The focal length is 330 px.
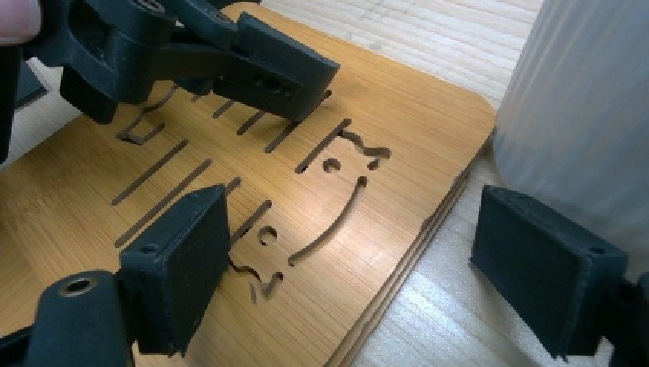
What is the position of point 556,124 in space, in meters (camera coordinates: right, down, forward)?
(0.055, -0.014, 0.078)

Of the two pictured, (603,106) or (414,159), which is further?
(414,159)

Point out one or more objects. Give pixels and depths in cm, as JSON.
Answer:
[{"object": "white mug", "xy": [582, 115], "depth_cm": 7.0}]

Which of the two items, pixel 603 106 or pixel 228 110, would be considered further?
pixel 228 110

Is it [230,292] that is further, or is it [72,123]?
[72,123]

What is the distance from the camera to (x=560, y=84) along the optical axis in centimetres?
7.3

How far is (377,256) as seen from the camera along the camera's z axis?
0.312ft

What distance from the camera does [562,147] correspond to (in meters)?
0.078

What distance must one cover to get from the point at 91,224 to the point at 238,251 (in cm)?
6.0

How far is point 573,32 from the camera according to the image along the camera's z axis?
0.067 meters

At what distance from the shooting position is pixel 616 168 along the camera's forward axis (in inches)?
2.68

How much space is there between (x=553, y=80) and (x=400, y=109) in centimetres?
5.2

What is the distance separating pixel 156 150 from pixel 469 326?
122 mm

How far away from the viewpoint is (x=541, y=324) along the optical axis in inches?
2.69

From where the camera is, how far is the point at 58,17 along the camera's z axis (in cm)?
7.6

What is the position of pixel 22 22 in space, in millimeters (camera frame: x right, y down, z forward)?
(-69, -37, 76)

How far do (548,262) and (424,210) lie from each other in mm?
38

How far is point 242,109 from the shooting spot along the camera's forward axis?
13.0cm
